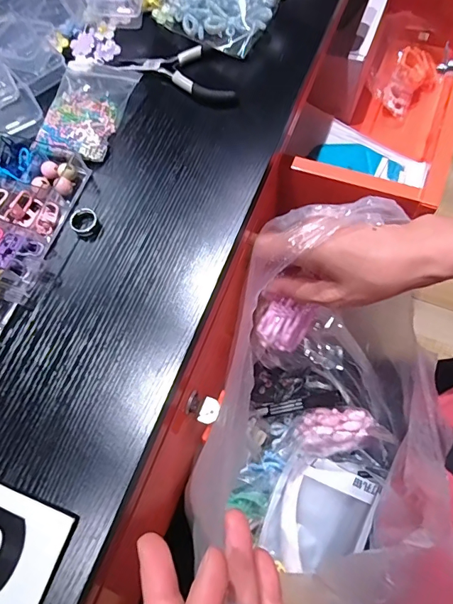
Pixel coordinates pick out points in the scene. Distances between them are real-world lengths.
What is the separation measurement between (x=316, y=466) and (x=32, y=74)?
44.3 centimetres

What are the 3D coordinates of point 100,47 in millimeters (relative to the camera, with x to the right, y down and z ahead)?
(-116, -234, 385)

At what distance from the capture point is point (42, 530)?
0.24 metres

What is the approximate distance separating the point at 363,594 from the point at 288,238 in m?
0.23

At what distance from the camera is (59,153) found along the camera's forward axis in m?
0.33

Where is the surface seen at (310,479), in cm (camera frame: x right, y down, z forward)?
(8.3, 17.4, 41.2)

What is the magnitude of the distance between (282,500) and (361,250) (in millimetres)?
263

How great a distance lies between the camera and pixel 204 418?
329 mm

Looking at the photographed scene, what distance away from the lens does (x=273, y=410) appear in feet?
1.46

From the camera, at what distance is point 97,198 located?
329mm

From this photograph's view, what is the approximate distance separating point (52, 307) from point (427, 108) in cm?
54.1

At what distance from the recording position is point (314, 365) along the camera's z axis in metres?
0.47

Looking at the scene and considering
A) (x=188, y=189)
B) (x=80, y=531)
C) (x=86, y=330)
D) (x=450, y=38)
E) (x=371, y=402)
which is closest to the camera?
(x=80, y=531)

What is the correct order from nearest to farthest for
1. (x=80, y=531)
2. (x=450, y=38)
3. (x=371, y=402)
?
1. (x=80, y=531)
2. (x=371, y=402)
3. (x=450, y=38)

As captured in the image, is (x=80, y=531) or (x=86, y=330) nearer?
(x=80, y=531)

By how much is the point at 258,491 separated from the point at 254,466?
2.5 centimetres

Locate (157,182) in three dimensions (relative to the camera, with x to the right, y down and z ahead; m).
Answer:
(-0.054, -0.093, 0.329)

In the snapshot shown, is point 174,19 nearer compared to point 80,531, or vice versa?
point 80,531

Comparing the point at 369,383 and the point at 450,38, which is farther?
the point at 450,38

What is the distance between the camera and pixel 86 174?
337mm

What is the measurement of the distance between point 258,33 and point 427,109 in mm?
307

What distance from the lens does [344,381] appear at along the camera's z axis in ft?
1.51

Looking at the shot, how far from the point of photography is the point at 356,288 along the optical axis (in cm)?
31.5
